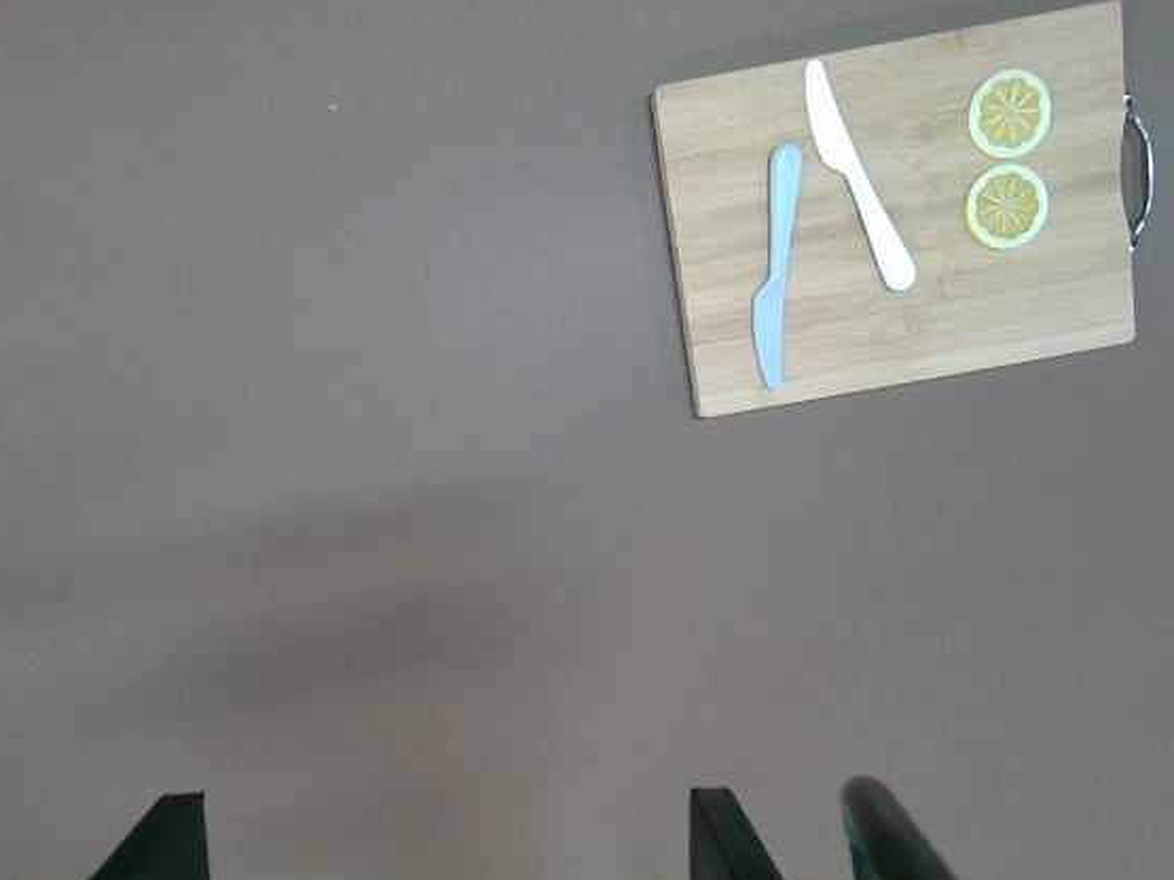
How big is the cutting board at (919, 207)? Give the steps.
True span ≈ 32.7 cm
Endpoints: (673, 251), (1121, 172)
Span in the image = √((1121 - 673)² + (251 - 172)²) = 455 px
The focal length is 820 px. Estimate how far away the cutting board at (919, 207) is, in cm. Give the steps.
Depth = focal length × true span / span in the image = 820 × 32.7 / 455 = 58.9 cm
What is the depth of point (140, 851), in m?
0.126
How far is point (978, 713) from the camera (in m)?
0.663
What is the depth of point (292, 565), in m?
0.642
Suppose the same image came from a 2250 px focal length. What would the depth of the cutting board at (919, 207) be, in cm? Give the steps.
Depth = focal length × true span / span in the image = 2250 × 32.7 / 455 = 161.7 cm
